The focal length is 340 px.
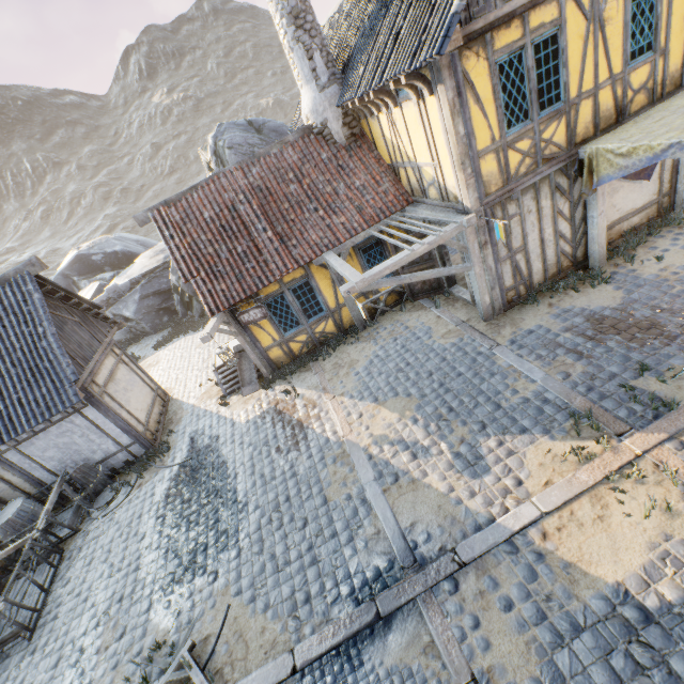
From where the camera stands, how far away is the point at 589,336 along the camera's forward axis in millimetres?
7355

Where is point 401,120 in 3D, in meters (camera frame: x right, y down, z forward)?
(1.42, -5.29, 8.16)

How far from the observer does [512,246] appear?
8.24 meters

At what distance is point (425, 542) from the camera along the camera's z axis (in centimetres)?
557

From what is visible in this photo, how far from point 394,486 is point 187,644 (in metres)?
4.33

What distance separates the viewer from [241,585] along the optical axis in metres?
6.31

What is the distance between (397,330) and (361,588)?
22.1 ft

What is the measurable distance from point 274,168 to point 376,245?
381 cm

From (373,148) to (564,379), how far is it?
8.11 metres

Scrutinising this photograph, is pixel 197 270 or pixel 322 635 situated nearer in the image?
pixel 322 635

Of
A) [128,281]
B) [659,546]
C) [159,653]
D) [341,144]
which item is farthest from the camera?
[128,281]

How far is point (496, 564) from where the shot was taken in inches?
195

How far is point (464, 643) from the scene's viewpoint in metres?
4.45

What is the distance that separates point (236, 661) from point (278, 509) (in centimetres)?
240

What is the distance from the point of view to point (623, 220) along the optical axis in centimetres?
891

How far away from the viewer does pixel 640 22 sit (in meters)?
6.79

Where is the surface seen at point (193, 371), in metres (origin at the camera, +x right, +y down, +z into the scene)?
(-6.17, 1.23, 14.26)

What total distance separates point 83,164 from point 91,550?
85.1 meters

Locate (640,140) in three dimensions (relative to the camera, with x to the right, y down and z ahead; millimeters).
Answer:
(5599, -3776, 6410)

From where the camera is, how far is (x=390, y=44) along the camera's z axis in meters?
6.99

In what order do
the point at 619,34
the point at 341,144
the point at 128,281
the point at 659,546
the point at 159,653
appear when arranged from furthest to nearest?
the point at 128,281
the point at 341,144
the point at 619,34
the point at 159,653
the point at 659,546

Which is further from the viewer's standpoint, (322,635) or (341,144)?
(341,144)

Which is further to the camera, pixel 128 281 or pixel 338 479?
pixel 128 281
